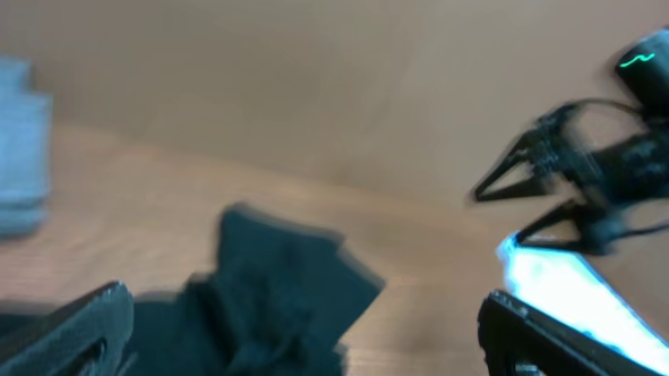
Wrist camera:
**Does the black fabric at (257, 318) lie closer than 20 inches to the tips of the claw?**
yes

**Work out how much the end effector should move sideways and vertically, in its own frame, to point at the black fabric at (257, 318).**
1.8 inches to the left / 7.3 inches down

